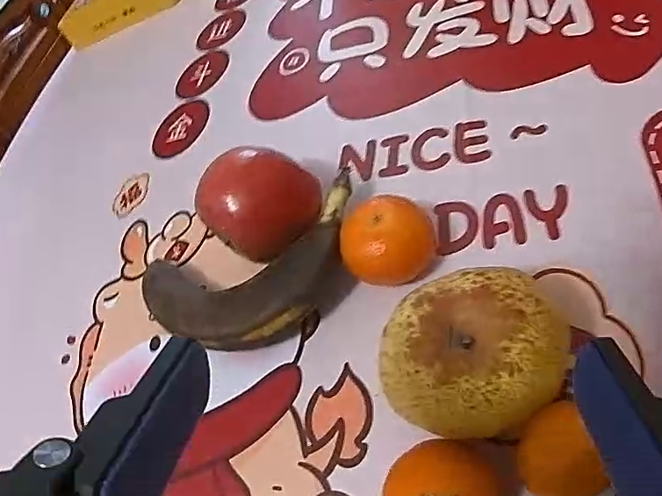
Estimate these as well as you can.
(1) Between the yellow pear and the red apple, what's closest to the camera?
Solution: It looks like the yellow pear is nearer.
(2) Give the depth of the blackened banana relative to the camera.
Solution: The camera is 25.2 cm from the blackened banana.
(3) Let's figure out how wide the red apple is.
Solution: I'd put it at 6.0 cm.
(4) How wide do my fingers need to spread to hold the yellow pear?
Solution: Probably around 6.9 cm.
